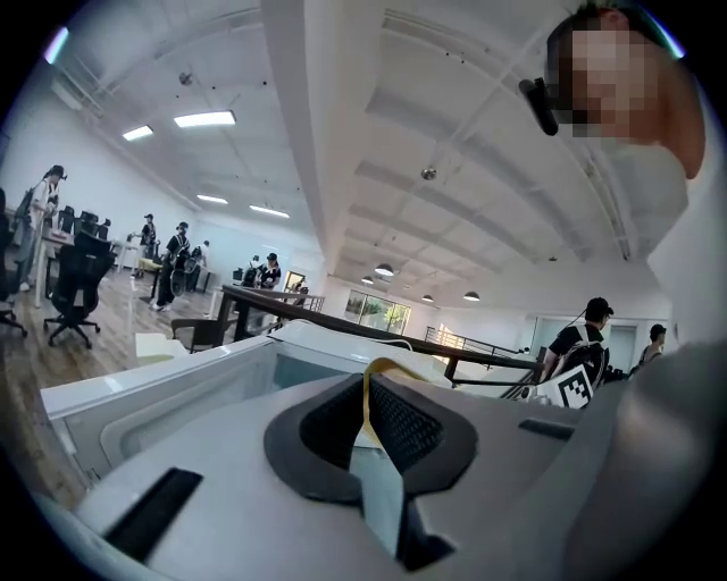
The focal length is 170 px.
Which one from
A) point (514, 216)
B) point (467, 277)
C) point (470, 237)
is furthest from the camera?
point (467, 277)

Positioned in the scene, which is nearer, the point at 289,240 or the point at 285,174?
the point at 285,174

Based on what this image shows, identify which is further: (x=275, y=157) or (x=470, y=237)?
(x=470, y=237)

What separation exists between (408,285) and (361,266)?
1.96 metres

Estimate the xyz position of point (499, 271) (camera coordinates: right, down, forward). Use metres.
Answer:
(4.561, -0.597, 4.996)

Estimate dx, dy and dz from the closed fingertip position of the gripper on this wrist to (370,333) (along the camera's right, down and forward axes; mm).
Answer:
(19, 207, 879)

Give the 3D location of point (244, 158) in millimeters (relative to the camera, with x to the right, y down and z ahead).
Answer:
(-2917, -3153, 2983)

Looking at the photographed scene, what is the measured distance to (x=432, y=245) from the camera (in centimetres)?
513.0

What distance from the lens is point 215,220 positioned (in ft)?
14.88

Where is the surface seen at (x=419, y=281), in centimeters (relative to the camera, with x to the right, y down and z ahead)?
(211.3, -28.3, 658.4)

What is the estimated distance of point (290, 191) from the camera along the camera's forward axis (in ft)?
14.08

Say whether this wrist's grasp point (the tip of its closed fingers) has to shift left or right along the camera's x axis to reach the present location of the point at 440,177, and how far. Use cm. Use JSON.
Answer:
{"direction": "right", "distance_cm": 135.3}

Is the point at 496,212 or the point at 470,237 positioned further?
the point at 470,237

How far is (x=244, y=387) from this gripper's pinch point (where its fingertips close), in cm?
29.4

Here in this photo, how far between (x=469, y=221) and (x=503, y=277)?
287.5 centimetres

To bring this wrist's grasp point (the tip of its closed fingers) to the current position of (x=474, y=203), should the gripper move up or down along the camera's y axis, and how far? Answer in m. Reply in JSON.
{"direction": "up", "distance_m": 1.840}

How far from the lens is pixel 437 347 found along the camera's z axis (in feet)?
3.59

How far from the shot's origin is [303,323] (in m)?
0.57

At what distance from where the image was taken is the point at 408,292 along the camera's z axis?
642.9 cm

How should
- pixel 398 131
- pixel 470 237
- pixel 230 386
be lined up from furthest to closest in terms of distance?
pixel 470 237 > pixel 398 131 > pixel 230 386

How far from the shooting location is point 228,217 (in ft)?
15.24

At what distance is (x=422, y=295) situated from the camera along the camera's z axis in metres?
6.45

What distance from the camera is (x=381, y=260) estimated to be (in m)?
6.56

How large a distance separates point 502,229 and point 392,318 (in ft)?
14.60

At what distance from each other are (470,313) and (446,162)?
5.20 m

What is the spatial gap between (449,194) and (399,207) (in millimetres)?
1328

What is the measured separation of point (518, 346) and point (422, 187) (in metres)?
5.09
